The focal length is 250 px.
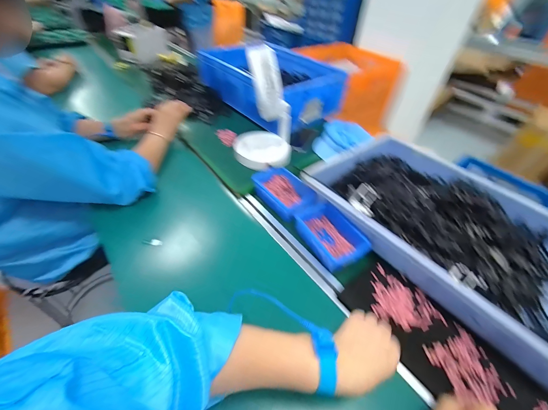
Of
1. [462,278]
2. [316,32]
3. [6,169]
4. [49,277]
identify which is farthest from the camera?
[316,32]

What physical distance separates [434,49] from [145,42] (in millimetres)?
1771

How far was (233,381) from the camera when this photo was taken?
284 millimetres

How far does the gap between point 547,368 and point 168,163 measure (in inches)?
37.16

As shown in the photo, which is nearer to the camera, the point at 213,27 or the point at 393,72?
the point at 393,72

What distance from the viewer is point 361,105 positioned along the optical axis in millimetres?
1412

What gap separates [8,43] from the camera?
0.540 m

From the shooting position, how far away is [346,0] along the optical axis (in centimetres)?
138.6

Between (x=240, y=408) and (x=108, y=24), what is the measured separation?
2156 millimetres

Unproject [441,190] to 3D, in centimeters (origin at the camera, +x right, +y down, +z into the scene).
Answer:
(40.2, -3.5, 60.4)

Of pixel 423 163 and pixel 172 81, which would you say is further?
pixel 172 81

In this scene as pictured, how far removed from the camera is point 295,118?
847 millimetres

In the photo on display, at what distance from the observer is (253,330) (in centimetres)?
30.9

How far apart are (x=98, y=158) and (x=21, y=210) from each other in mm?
200

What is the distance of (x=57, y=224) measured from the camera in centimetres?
61.7

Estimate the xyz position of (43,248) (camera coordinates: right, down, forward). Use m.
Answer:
(-0.563, 0.108, 0.615)

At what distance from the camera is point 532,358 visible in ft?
1.196

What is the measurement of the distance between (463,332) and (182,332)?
0.457 m

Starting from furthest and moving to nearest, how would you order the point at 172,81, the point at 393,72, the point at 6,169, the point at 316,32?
the point at 316,32 → the point at 393,72 → the point at 172,81 → the point at 6,169

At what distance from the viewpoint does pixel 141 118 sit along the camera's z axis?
770 mm

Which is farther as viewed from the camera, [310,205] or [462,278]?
[310,205]

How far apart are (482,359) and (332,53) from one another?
1.484 metres

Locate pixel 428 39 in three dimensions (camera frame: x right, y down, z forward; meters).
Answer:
(1.017, -1.090, 1.651)
